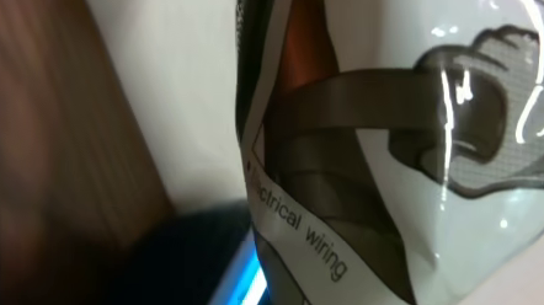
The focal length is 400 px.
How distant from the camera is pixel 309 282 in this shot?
0.237 feet

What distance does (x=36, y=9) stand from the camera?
194 mm

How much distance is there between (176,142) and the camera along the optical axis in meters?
0.255

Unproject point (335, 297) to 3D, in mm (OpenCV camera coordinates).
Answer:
(11, 25, 69)

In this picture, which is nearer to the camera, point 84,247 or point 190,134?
point 84,247

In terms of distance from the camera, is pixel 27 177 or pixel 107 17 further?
pixel 107 17

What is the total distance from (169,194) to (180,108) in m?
0.060

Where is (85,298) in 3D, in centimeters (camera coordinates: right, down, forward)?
(-8.2, 6.5, 18.7)

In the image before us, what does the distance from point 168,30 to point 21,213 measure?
4.65 inches

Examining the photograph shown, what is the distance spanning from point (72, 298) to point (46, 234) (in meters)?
0.030

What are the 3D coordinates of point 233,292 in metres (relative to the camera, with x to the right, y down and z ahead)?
(-0.013, 0.050, 0.146)

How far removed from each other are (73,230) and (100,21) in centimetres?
11.7

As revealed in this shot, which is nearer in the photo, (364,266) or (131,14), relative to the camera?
(364,266)

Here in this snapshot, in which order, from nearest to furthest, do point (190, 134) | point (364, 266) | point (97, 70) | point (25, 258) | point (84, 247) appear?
point (364, 266) < point (25, 258) < point (84, 247) < point (97, 70) < point (190, 134)

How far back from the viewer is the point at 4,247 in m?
0.157

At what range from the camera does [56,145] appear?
19.0cm

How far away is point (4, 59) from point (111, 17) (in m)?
0.071

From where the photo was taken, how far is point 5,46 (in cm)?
17.4

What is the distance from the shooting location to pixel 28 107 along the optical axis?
0.179 m

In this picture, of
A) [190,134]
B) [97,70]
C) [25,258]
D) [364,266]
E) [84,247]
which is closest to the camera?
[364,266]

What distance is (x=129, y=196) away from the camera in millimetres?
233

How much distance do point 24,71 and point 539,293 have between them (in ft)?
1.089

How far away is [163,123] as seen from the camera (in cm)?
25.1
